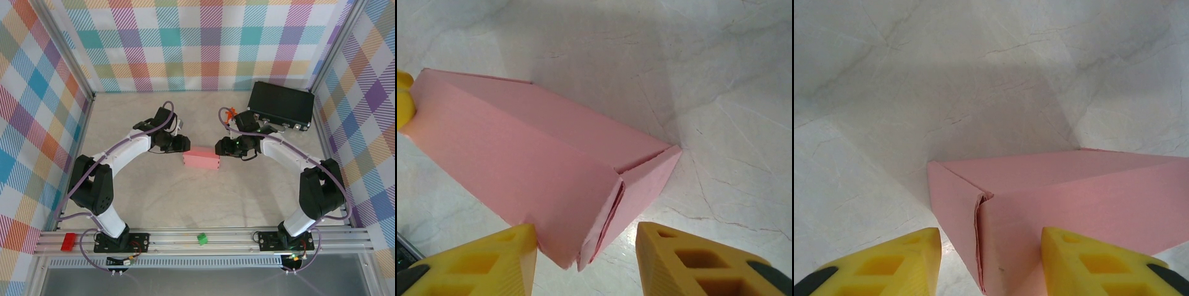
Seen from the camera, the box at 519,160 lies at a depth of 11.2 cm.
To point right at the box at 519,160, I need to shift 2.9 cm left and 1.5 cm up.
